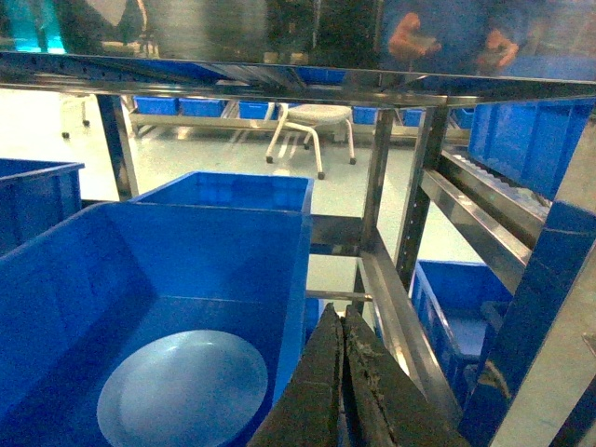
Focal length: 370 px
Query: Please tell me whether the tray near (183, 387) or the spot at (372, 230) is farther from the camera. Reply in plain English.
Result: Between the tray near (183, 387) and the spot at (372, 230), the object deeper in the scene is the spot at (372, 230).
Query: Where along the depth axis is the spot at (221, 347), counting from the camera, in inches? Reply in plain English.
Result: The z-distance from the camera to the spot at (221, 347) is 20.2 in.
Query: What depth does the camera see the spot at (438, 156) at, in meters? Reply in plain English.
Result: The spot at (438, 156) appears at a camera distance of 0.877 m.
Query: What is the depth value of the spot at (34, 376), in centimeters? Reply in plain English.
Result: The distance from the camera to the spot at (34, 376) is 44.4 cm.
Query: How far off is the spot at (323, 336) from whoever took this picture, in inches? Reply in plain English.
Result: Relative to the camera, the spot at (323, 336) sits at a depth of 3.3 in.
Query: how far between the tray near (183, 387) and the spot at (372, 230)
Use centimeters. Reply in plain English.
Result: The direct distance between the tray near (183, 387) and the spot at (372, 230) works out to 65.1 cm.
